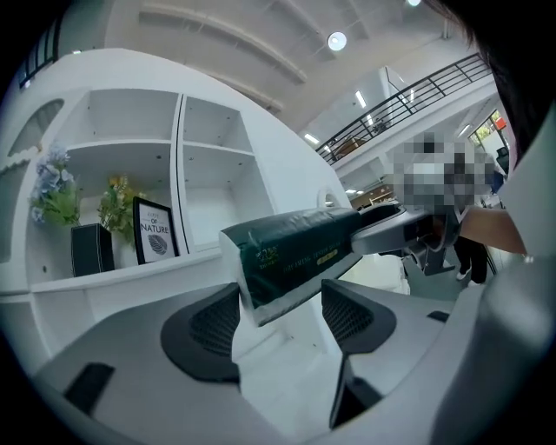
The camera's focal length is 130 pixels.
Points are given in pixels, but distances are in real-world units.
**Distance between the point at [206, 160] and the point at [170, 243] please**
I get 313 millimetres.

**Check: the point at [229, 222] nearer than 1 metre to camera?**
yes

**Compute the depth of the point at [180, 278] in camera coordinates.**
Roughly 380 millimetres from the viewpoint.

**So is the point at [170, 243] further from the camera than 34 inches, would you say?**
no

